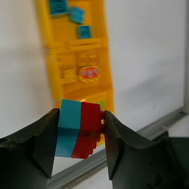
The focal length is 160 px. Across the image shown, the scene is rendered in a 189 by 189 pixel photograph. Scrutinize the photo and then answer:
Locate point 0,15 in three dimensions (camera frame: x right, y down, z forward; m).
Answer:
(-0.183, -0.155, 0.291)

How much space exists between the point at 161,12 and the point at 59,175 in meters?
0.65

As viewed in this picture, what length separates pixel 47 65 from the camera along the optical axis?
34.4cm

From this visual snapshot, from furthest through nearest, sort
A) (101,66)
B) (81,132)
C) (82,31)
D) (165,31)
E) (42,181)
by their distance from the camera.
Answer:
(165,31) → (101,66) → (82,31) → (81,132) → (42,181)

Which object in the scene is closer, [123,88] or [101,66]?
[101,66]

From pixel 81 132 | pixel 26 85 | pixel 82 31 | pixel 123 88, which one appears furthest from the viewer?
pixel 123 88

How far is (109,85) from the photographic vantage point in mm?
420

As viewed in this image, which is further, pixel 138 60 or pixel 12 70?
pixel 138 60

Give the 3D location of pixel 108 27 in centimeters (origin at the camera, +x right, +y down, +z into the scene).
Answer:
(4.1, -19.1, 44.6)

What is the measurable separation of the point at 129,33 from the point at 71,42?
0.27 metres

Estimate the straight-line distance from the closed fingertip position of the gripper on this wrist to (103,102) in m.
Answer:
0.30

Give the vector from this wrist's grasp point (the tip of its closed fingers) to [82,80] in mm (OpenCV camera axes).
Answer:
(-16, -53, 230)

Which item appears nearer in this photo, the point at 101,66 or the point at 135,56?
the point at 101,66

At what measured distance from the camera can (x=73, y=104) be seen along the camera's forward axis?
5.77 inches

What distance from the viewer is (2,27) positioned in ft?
0.97

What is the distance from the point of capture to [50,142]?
0.368 feet

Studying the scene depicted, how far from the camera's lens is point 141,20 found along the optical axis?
51.8 centimetres

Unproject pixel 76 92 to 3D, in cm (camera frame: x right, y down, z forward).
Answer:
(-4.7, -0.7, 39.4)

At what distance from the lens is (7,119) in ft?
1.06

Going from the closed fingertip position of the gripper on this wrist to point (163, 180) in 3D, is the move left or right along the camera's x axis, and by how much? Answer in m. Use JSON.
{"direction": "right", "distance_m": 0.030}

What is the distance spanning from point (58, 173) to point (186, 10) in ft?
2.61

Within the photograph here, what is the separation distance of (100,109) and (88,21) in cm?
32.3

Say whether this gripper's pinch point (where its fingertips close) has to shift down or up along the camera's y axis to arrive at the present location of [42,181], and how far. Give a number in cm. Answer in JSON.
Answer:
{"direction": "down", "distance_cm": 3.5}

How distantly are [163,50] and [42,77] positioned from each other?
1.585 feet

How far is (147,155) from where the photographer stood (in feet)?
0.15

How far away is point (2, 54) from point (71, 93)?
0.566 ft

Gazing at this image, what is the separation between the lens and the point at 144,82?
0.57 meters
